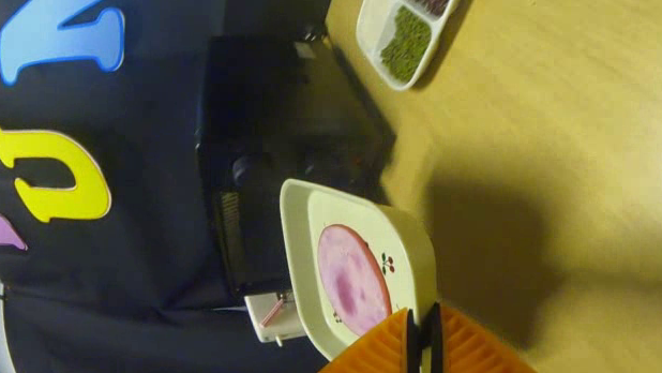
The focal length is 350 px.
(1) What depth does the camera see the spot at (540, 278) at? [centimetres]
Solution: 18.6
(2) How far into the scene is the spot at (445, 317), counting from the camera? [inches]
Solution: 4.8
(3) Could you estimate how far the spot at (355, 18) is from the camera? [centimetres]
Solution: 37.1
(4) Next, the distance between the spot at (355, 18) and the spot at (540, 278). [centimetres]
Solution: 36.9
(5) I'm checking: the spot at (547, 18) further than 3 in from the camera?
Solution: Yes
